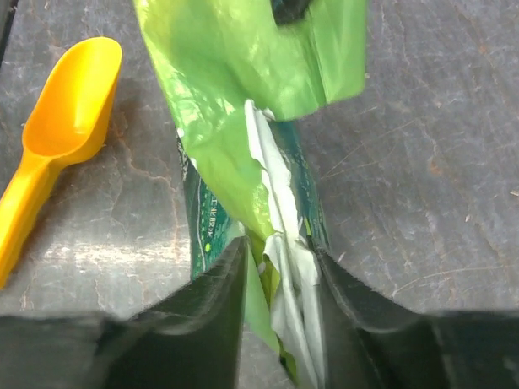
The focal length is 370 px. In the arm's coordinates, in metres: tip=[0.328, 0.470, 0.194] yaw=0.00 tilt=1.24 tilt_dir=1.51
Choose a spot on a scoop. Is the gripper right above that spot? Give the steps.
Scoop: pixel (67, 122)
Going straight down, the gripper lands at: (276, 246)
Error right in the image ≈ -0.160 m
Error up in the image ≈ 0.141 m
Image right, in the arm's axes = (cos(yaw), sin(yaw)) = (cos(0.00), sin(0.00)) = (1.000, 0.000)
Image up, in the arm's axes = (-sin(yaw), cos(yaw)) = (0.000, 1.000)
Move = error right · image right + error up · image up = -0.160 · (1.000, 0.000) + 0.141 · (0.000, 1.000) = (-0.160, 0.141) m
Goal = tip + move = (0.328, 0.470) + (-0.160, 0.141) = (0.168, 0.611) m
Length of the move = √((-0.160)² + 0.141²) = 0.213 m
Lined up (within 0.02 m)? 0.213 ≥ 0.02, so no
